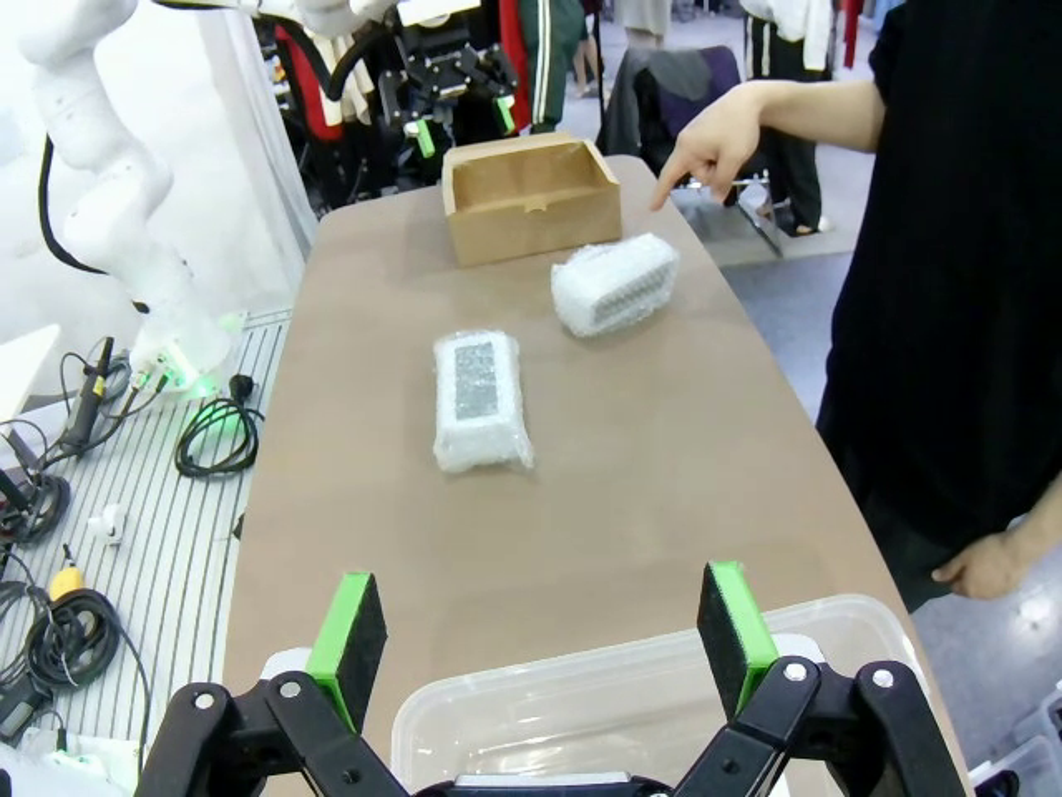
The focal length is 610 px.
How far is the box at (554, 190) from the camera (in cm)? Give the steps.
Actual size ~ 24.0 cm
Opposite edges: (445, 210), (616, 179)
Size in the image = sqrt((616 - 445)**2 + (210 - 179)**2) = 174 px
Depth = focal length * actual size / size in the image = 610 * 24.0 / 174 = 84.1 cm
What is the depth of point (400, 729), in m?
0.33
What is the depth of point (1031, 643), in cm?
108.6
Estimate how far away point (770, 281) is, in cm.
221.1
